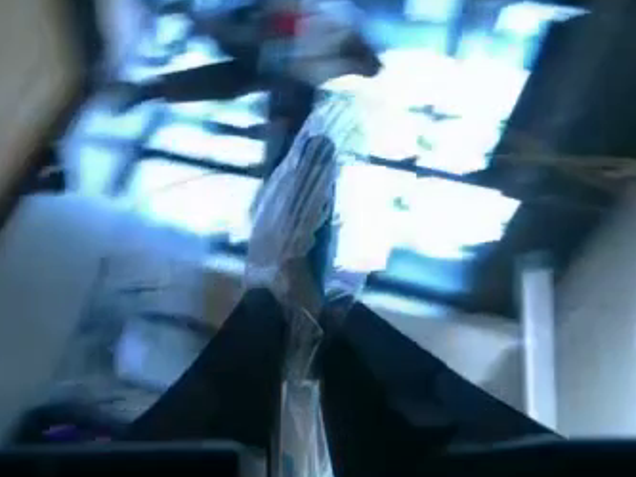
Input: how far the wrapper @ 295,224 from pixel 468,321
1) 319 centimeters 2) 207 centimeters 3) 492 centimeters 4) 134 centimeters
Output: 3)
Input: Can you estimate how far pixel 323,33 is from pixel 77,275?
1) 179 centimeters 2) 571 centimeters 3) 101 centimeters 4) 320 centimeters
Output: 1)
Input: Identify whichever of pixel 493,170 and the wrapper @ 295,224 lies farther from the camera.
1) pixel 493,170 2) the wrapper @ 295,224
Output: 1)
